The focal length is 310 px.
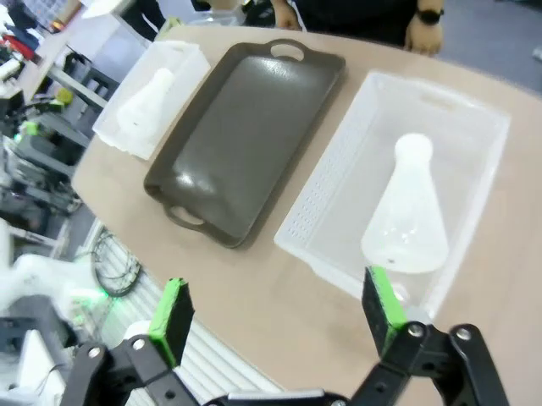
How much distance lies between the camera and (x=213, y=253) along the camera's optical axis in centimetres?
51.5

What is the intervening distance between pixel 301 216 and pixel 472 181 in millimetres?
252

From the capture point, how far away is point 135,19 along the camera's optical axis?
2.01 metres

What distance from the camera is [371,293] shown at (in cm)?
13.3

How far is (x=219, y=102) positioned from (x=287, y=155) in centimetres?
21.6

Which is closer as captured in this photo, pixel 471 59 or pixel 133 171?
pixel 133 171

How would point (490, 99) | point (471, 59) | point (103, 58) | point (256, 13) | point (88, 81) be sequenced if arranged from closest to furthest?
point (490, 99)
point (471, 59)
point (256, 13)
point (88, 81)
point (103, 58)

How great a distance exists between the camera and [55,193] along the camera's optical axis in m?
2.17

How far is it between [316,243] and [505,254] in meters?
0.27

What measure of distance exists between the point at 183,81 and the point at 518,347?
774 millimetres

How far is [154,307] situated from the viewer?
2.330 ft

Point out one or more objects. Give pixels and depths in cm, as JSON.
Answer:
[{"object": "dark rectangular tray", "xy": [246, 135], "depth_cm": 55.4}]

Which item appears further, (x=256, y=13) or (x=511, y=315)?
(x=256, y=13)

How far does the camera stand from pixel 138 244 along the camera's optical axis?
1.959 ft

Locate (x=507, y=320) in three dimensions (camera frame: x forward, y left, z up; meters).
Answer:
(0.299, -0.307, -0.144)

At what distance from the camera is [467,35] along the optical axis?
1.23 m

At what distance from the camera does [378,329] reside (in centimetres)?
11.9

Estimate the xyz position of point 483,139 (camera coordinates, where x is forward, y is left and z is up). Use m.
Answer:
(0.366, -0.308, 0.102)
